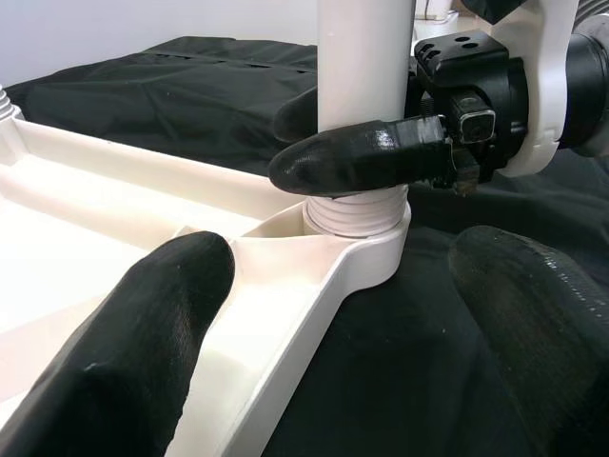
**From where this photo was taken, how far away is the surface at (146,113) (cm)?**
33.9 cm

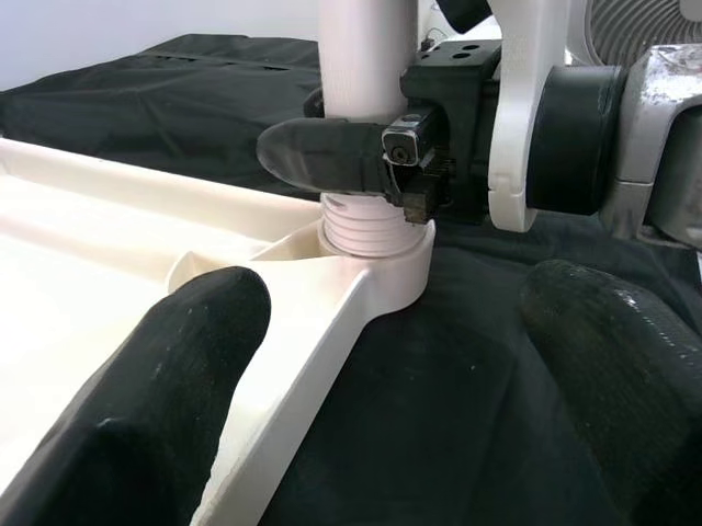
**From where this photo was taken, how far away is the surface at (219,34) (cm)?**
55.5 cm

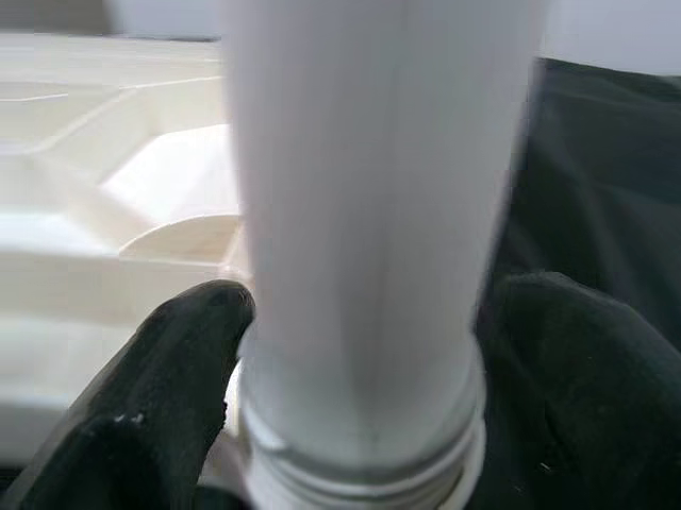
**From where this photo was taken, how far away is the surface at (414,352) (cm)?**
6.5 cm

